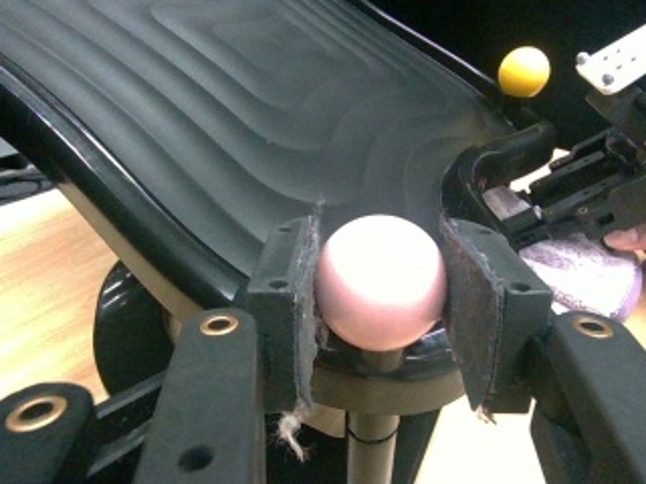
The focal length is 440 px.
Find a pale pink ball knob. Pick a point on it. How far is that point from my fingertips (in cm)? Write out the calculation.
Where the fingertips would meet: at (376, 271), depth ≈ 11.4 cm
Pale pink ball knob: at (380, 283), depth ≈ 9.0 cm
Forward = object depth − fingertip depth = 9.0 − 11.4 = -2.4 cm
Right of the fingertips ≈ -0.1 cm
Down from the fingertips ≈ 0.1 cm
Distance = √(forward² + right² + down²) = √((-2.4)² + (-0.1)² + 0.1²) = 2.4 cm
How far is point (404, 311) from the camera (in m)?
0.089
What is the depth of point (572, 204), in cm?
26.4
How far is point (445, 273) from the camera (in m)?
0.098
